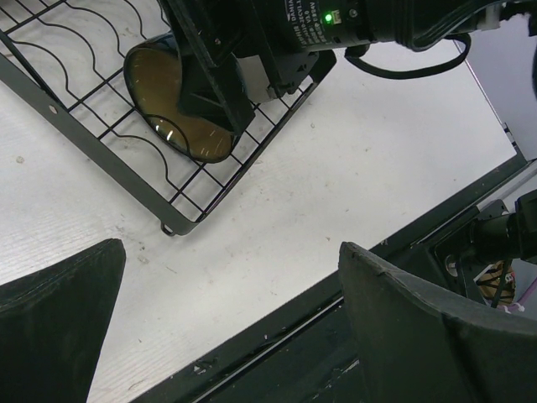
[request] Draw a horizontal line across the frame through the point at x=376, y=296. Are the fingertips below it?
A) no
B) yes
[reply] A
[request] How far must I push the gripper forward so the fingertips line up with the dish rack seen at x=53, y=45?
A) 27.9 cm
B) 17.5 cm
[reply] A
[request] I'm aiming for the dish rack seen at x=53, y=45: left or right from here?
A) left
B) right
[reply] A
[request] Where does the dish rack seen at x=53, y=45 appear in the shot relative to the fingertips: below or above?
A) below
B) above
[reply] B
